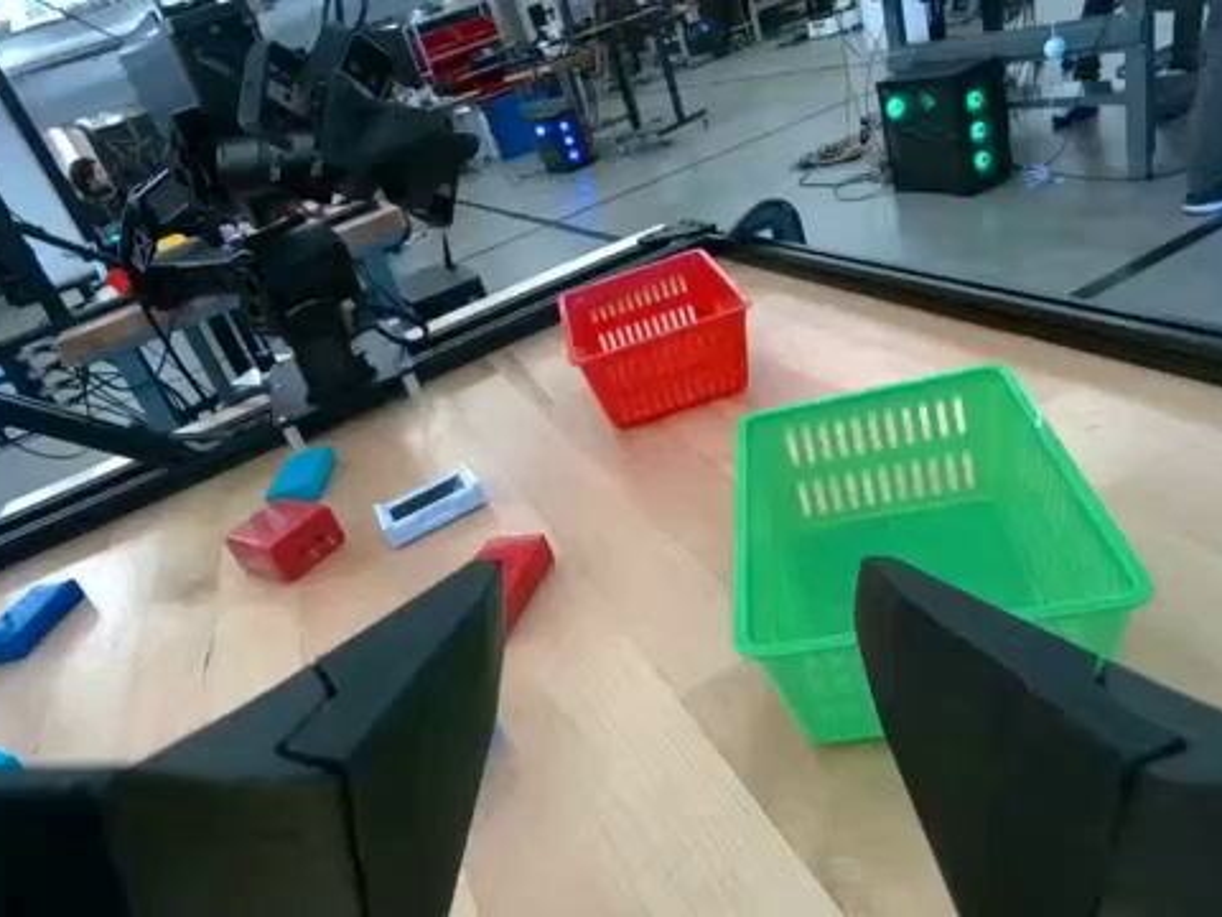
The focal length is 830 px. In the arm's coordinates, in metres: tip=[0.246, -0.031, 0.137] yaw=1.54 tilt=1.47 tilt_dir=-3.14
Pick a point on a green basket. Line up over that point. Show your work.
Green basket: at (917, 472)
Spot straight below the gripper: below the image
Error right in the image: about 0.081 m
Error up in the image: about 0.223 m
Image right, in the arm's axes = (cos(yaw), sin(yaw)) = (cos(1.54), sin(1.54)) = (0.031, 1.000)
Image up, in the arm's axes = (-sin(yaw), cos(yaw)) = (-1.000, 0.031)
Move = error right * image right + error up * image up = 0.081 * (0.031, 1.000) + 0.223 * (-1.000, 0.031) = (-0.220, 0.088) m
Target = tip + move = (0.246, -0.031) + (-0.220, 0.088) = (0.026, 0.057) m
Distance to move = sqrt((-0.220)^2 + 0.088^2) = 0.237 m
Lined up before the move (within 0.02 m)? 0.237 >= 0.02, so no
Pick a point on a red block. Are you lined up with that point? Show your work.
Red block: at (291, 533)
Spot straight below the gripper: below the image
Error right in the image: about -0.252 m
Error up in the image: about 0.321 m
Image right, in the arm's axes = (cos(yaw), sin(yaw)) = (cos(1.54), sin(1.54)) = (0.031, 1.000)
Image up, in the arm's axes = (-sin(yaw), cos(yaw)) = (-1.000, 0.031)
Move = error right * image right + error up * image up = -0.252 * (0.031, 1.000) + 0.321 * (-1.000, 0.031) = (-0.329, -0.242) m
Target = tip + move = (0.246, -0.031) + (-0.329, -0.242) = (-0.083, -0.273) m
Distance to move = sqrt((-0.329)^2 + (-0.242)^2) = 0.408 m
Lined up (within 0.02 m)? 0.408 >= 0.02, so no
